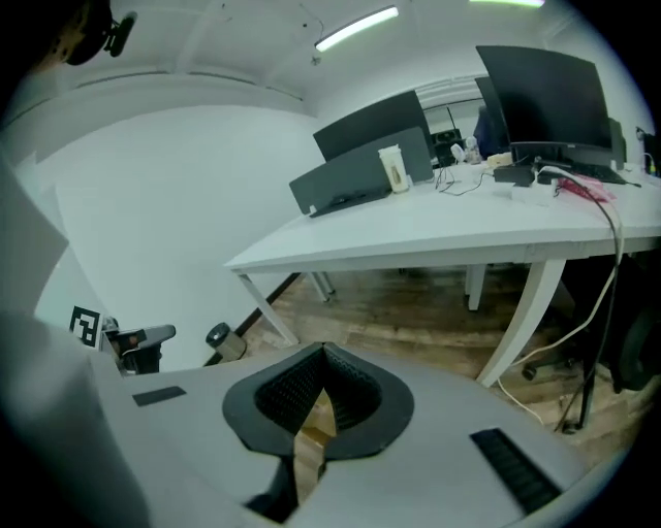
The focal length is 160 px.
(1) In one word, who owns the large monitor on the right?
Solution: Unknown
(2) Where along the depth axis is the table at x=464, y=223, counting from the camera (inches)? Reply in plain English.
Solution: Close to 8.6 in.
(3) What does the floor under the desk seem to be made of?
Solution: Wood or wood-look planks
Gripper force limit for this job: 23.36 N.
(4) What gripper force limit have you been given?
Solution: 23.36 N
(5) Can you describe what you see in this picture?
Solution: I see an office-like room with a white desk holding monitors, a pale cup or bottle and some cables, with a wood-look floor below and part of a grey gripper in the foreground.
